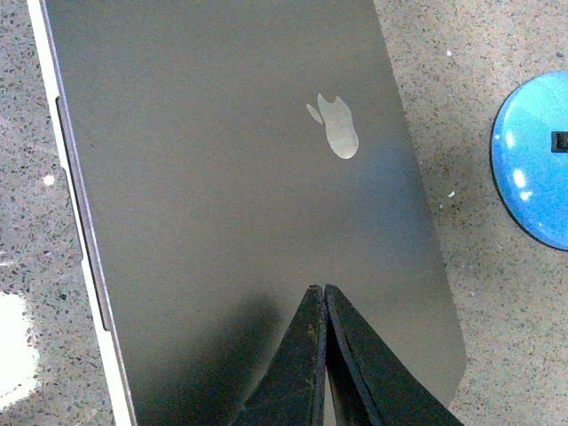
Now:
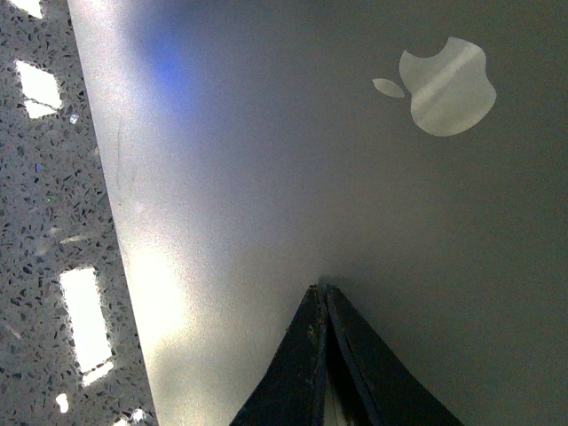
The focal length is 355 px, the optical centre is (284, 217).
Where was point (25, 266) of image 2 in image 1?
[14, 269]
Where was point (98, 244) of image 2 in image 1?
[63, 255]
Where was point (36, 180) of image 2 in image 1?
[24, 217]
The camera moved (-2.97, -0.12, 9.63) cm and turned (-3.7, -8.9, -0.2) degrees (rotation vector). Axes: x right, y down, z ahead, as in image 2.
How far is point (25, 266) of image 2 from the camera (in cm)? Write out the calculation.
In image 1: (14, 269)
Lens distortion: small
With the camera's turn undone = (14, 269) rotated by (3.7, 8.9, 0.2) degrees = (94, 241)
Parallax in x = 94 - 25 = 69 px
Pixels from centre = 94 - 284 = -190 px
Depth = (focal length * move right - pixels from centre * move ahead) / parallax = (355 * (-2.97) - (-190) * 9.63) / 69 = (-1054.35 - (-1829.7)) / 69 = 775.35 / 69 = 11.2 cm
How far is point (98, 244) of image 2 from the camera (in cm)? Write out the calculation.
In image 1: (63, 255)
Lens distortion: small
With the camera's turn undone = (63, 255) rotated by (3.7, 8.9, 0.2) degrees = (134, 229)
Parallax in x = 134 - 98 = 36 px
Pixels from centre = 134 - 284 = -150 px
Depth = (focal length * move right - pixels from centre * move ahead) / parallax = (355 * (-2.97) - (-150) * 9.63) / 36 = (-1054.35 - (-1444.5)) / 36 = 390.15 / 36 = 10.8 cm
